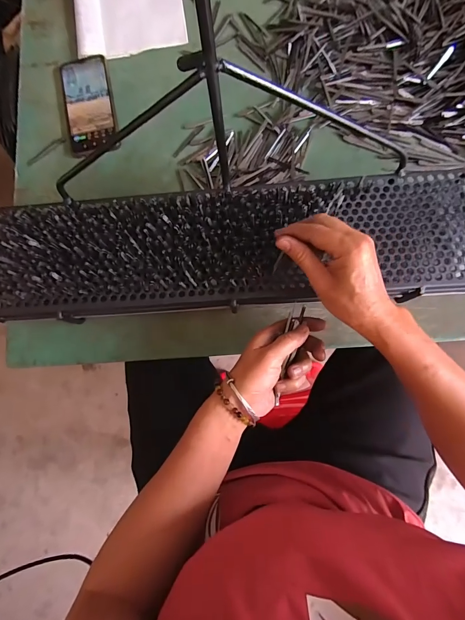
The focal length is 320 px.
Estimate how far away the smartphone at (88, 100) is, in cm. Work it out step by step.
Opposite edges: (76, 59), (91, 151)
True span across the line of sight: about 14.5 cm
Span in pixels = sqrt((91 - 76)^2 + (151 - 59)^2) = 93 px
Depth = focal length * true span / span in pixels = 320 * 14.5 / 93 = 49.9 cm
